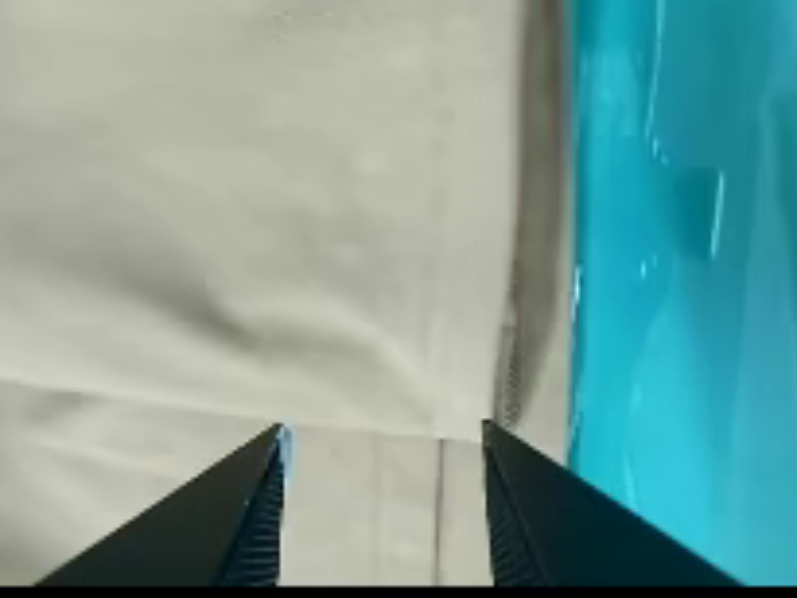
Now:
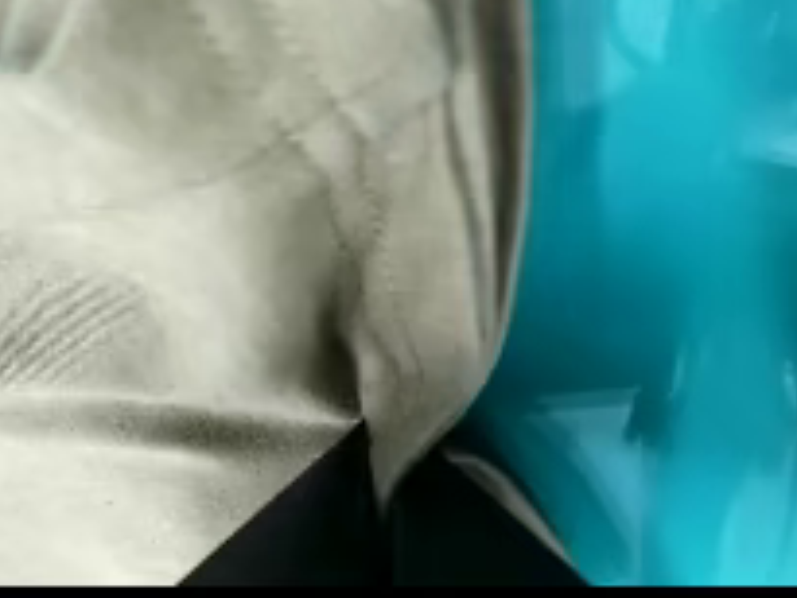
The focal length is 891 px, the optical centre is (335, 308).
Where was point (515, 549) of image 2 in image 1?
on the gripper
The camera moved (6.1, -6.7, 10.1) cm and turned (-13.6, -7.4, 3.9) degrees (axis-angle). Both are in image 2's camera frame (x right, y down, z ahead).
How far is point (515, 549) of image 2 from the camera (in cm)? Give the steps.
In image 1: it moves with the camera, so can't triangulate
Estimated depth: about 11.2 cm
